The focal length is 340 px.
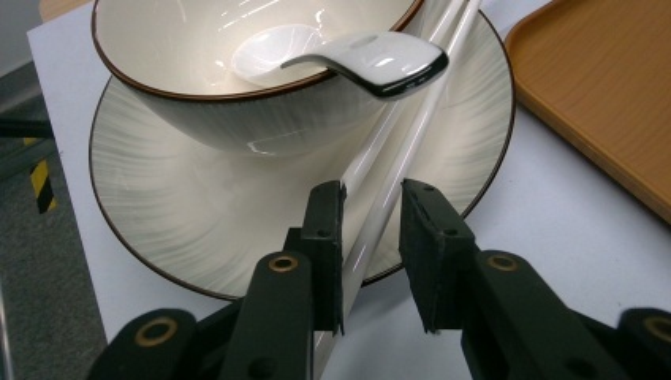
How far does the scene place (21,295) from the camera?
2.768 ft

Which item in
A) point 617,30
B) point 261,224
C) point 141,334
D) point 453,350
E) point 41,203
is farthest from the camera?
point 41,203

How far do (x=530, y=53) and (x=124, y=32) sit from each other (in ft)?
0.58

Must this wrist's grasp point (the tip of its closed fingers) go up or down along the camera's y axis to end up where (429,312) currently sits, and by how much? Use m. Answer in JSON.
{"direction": "down", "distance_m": 0.021}

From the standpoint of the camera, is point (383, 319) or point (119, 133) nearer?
point (383, 319)

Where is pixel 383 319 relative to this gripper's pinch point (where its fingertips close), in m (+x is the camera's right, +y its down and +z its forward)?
(0.008, 0.042, 0.016)

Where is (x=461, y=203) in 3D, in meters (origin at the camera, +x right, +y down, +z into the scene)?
(0.043, 0.005, 0.115)

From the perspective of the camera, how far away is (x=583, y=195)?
0.454 feet

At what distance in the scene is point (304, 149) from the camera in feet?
0.35

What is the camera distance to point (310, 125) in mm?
102

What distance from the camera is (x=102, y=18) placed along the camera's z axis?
11.3cm

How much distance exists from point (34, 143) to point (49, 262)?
0.44 meters

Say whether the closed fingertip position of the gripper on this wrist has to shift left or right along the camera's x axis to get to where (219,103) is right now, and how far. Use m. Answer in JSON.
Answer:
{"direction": "left", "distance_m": 0.041}

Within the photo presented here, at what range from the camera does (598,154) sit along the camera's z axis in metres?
0.14

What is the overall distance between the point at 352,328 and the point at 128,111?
13.9 cm

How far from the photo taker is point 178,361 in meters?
0.05

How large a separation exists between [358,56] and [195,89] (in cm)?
8.9

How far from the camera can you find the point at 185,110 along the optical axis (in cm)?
9.3

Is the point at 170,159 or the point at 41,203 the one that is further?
the point at 41,203

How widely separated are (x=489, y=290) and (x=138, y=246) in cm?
11.7

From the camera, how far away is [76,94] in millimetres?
206

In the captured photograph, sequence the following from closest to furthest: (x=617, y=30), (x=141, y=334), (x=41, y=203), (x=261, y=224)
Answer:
(x=141, y=334)
(x=261, y=224)
(x=617, y=30)
(x=41, y=203)

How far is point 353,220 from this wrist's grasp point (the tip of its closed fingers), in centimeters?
1.6

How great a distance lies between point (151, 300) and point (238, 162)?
0.07m

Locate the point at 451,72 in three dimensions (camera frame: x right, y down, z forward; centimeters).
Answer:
(5.3, -5.3, 15.3)

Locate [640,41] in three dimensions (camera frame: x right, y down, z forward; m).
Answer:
(0.146, -0.070, 0.163)
